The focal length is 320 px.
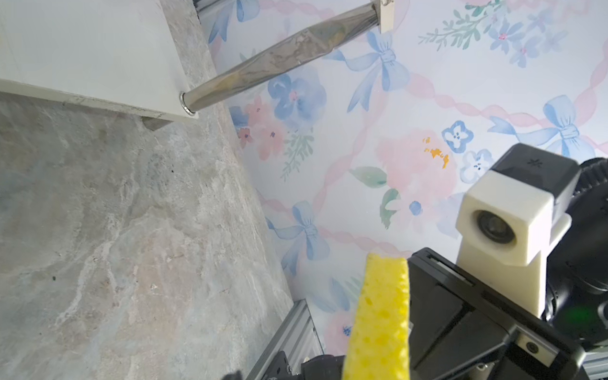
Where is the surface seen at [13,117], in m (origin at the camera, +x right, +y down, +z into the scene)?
(-0.256, -0.059, 0.302)

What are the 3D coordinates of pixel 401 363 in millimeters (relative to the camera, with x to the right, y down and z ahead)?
(21, 35, 67)

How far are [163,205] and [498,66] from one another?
26.99 inches

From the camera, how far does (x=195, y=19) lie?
73.0cm

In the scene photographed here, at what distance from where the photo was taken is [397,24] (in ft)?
2.351

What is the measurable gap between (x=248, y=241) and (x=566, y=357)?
1.763 ft

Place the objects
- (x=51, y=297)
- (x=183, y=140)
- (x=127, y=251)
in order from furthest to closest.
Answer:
(x=183, y=140) → (x=127, y=251) → (x=51, y=297)

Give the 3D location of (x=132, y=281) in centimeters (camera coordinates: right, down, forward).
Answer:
(-18.6, 9.4, 35.7)

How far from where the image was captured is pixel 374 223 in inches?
29.51

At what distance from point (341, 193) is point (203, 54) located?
0.415m

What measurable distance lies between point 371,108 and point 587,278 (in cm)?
59.0

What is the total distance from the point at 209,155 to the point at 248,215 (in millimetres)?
141

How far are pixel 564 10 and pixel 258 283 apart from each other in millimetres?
784

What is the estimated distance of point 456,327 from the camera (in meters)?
0.166

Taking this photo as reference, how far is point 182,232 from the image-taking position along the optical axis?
0.461m

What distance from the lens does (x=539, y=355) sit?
16.0 cm

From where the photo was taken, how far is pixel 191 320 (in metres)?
0.418

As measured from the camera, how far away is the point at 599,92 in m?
0.613

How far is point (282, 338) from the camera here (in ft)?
2.048

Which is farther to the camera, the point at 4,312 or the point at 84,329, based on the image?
the point at 84,329

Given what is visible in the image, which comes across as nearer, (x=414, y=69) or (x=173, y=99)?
(x=173, y=99)

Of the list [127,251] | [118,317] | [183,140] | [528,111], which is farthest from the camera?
[528,111]

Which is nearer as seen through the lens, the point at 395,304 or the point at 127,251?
the point at 395,304
